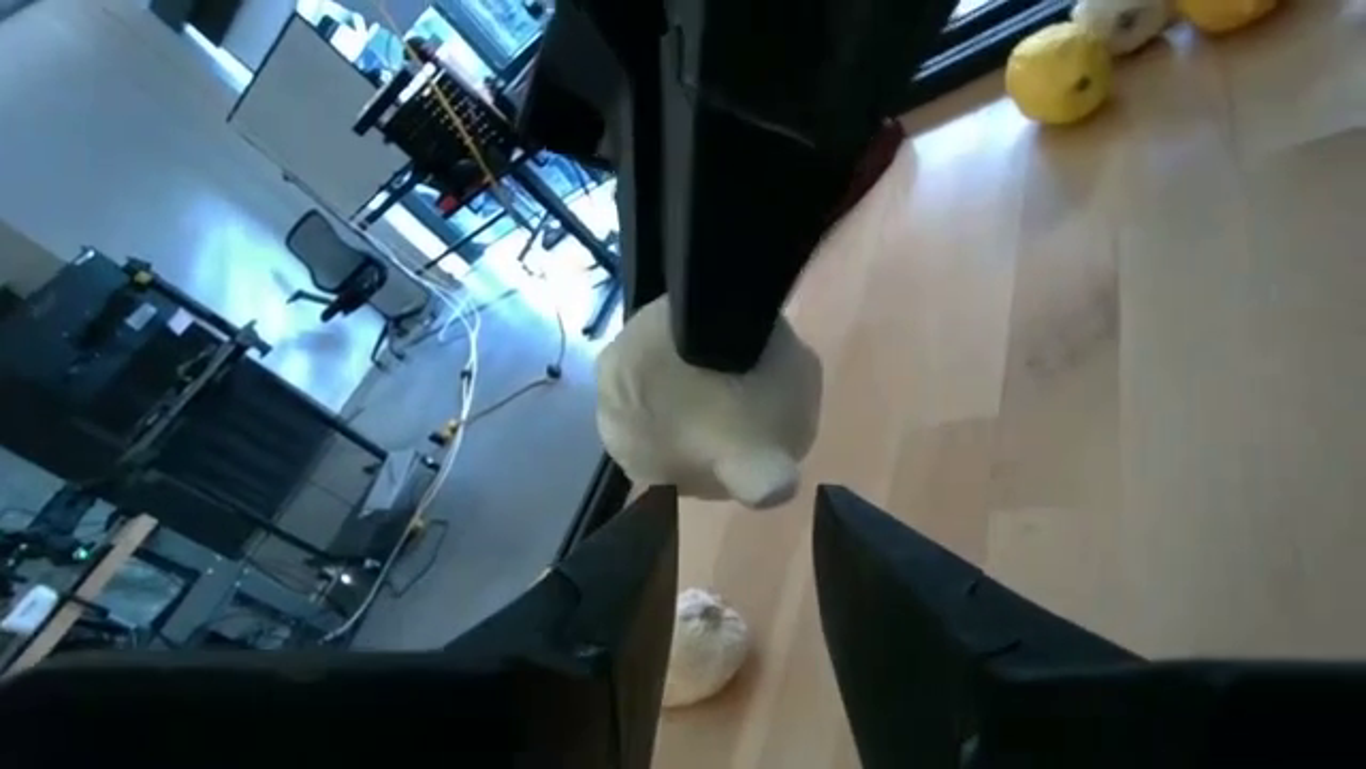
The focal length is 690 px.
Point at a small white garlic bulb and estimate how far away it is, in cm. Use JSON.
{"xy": [709, 652], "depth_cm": 29.9}
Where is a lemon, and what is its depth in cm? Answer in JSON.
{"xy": [1059, 56], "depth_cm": 37.4}
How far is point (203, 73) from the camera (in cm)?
408.3
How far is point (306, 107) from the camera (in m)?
3.80
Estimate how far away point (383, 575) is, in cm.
281.2
